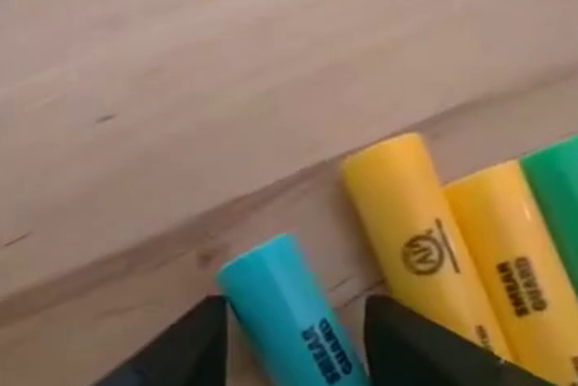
Query: Suppose the teal marker located at x=285, y=315 is dragged straight away from the orange marker located at x=518, y=266. Which way does it move in the camera's view, right or left?
[1] right
[2] left
Result: 2
Query: Which side of the teal marker located at x=285, y=315 is the orange marker located at x=518, y=266 not on, left or right?
[1] left
[2] right
Result: 1
